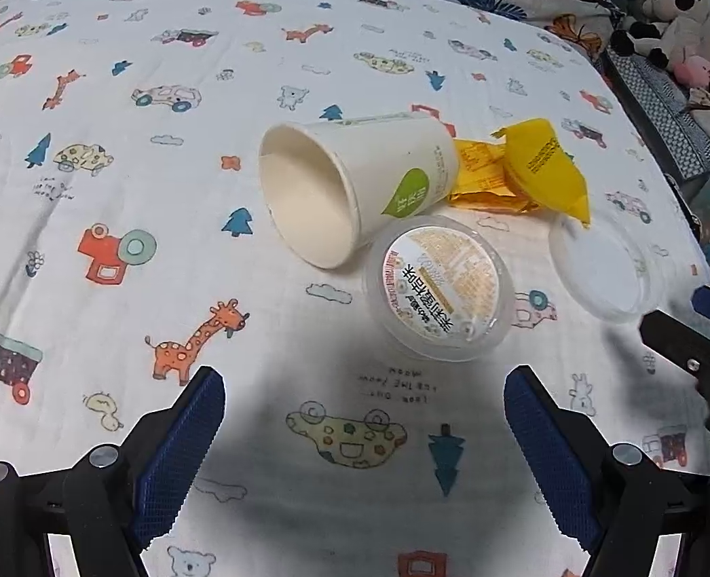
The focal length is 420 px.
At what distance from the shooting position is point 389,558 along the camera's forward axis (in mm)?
149

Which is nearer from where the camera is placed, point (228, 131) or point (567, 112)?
point (228, 131)

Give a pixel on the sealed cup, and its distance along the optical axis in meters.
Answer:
[440, 288], 0.181 meters

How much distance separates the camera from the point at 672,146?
0.79 metres

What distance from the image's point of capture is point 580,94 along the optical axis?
1.223 ft

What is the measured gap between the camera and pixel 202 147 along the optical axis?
0.23 m

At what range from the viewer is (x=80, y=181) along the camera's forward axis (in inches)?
8.11

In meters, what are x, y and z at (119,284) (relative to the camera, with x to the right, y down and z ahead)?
(-0.116, 0.000, 0.183)

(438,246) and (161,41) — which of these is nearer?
(438,246)

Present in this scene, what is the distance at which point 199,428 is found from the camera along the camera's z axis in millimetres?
98

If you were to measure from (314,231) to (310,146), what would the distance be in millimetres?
49

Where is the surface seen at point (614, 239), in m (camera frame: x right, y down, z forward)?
(0.193, -0.034, 0.267)

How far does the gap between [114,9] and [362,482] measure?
18.04 inches

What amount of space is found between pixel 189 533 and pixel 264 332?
97 millimetres

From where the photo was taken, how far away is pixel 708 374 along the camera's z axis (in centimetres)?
12.8

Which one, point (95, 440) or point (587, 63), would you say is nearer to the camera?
point (95, 440)

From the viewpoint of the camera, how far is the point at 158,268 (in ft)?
0.63

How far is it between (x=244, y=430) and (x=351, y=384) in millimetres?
52
